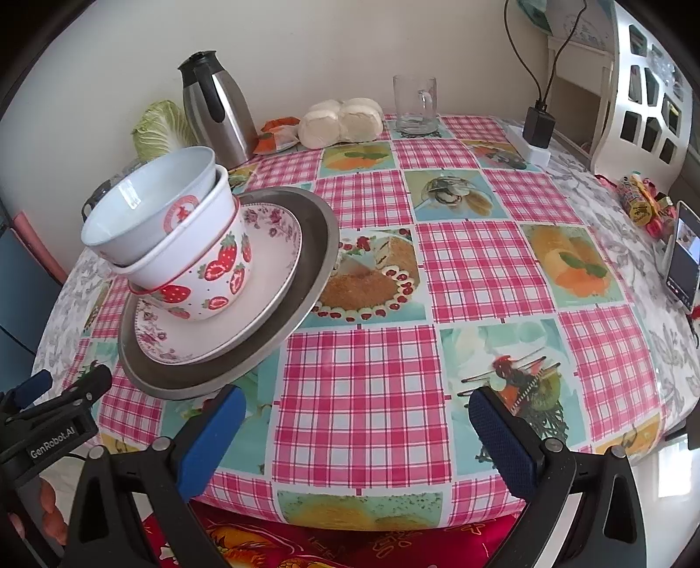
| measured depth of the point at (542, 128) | 28.4 centimeters |
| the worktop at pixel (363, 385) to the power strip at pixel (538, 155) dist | 45.4 centimeters |
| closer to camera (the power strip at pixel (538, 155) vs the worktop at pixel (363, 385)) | the worktop |
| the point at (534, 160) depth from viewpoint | 32.9 centimeters |
